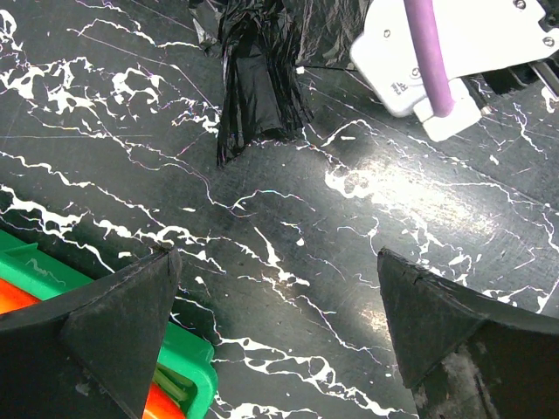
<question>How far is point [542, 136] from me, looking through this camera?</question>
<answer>Roughly 10.2 inches from the viewpoint.</answer>
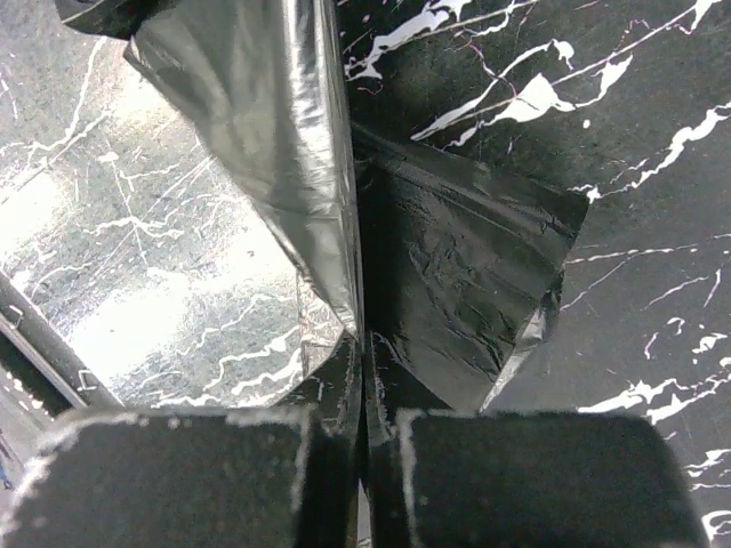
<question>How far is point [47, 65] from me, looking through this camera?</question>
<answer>Roughly 7.3 inches from the viewpoint.</answer>
